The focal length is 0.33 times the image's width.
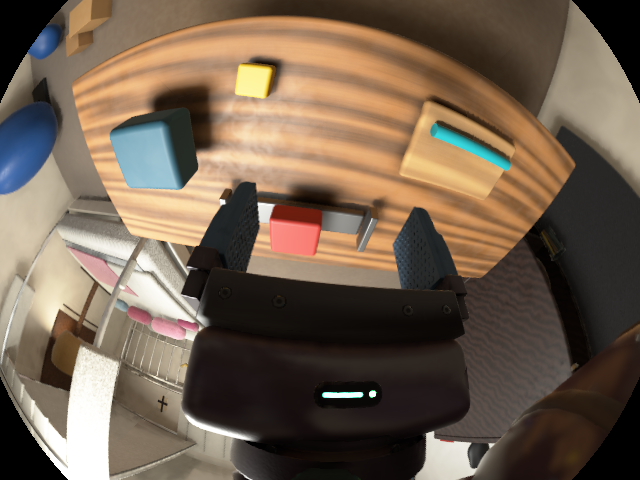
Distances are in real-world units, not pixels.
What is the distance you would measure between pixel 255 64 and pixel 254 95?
0.152 feet

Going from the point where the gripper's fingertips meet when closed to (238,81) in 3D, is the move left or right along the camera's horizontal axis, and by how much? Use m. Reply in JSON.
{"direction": "left", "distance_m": 0.120}

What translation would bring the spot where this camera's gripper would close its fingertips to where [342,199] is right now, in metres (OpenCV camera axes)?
(0.036, -0.065, 0.274)

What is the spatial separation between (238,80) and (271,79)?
0.152 ft

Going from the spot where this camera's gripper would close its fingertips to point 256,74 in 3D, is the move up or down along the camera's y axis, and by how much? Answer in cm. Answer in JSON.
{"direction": "up", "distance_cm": 20.5}

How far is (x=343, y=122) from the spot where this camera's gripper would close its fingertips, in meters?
0.231

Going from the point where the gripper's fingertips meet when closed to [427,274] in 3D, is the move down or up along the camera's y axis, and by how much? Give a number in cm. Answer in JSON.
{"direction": "down", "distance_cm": 3.2}

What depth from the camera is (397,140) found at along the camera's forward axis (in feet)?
0.992

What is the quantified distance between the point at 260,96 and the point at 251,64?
0.050m

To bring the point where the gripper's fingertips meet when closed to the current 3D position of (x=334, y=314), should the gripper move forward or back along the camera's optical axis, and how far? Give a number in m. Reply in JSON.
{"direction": "back", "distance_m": 0.069}

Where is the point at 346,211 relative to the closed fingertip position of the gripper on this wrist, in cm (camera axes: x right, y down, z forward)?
(4.3, -4.0, 26.9)

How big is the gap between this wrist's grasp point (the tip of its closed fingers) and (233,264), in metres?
0.068

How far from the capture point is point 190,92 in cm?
23.6

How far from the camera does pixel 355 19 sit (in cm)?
55.5

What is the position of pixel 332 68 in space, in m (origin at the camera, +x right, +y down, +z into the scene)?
(0.017, -0.239, 0.223)

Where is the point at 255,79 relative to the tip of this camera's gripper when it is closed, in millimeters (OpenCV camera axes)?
(-95, -200, 84)

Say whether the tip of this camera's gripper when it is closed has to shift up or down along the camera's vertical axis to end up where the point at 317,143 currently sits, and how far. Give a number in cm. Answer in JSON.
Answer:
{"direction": "up", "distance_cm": 14.3}

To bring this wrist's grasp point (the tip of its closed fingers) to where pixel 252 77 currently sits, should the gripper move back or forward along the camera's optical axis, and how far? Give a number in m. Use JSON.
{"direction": "forward", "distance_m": 0.081}

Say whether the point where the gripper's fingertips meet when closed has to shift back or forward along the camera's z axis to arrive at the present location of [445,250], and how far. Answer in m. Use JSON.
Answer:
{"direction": "back", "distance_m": 0.034}

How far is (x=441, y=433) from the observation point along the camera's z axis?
681 millimetres
